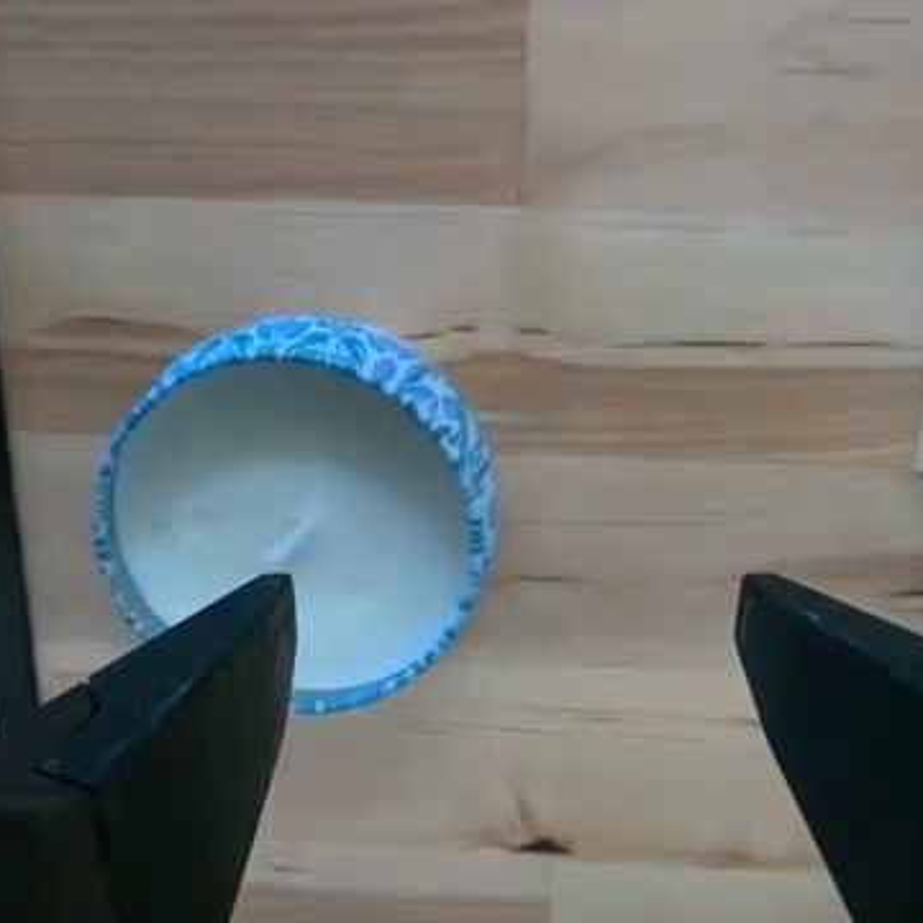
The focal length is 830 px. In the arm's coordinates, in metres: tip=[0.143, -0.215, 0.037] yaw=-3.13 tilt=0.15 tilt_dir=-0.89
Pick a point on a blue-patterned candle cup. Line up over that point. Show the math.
Blue-patterned candle cup: at (298, 544)
Going straight down, the gripper lands at: (535, 491)
Offset right in the image ≈ -0.038 m
Offset up in the image ≈ -0.002 m
Image right, in the arm's axes = (cos(yaw), sin(yaw)) = (cos(-3.13), sin(-3.13)) = (-1.000, -0.012)
Image up, in the arm's axes = (-sin(yaw), cos(yaw)) = (0.012, -1.000)
Move = offset right · image right + offset up · image up = -0.038 · (-1.000, -0.012) + (-0.002) · (0.012, -1.000) = (0.038, 0.002) m
Target = tip + move = (0.143, -0.215) + (0.038, 0.002) = (0.181, -0.213) m
Distance to move = √(0.038² + 0.002²) = 0.038 m
Lined up already (within 0.02 m)? 0.038 ≥ 0.02, so no
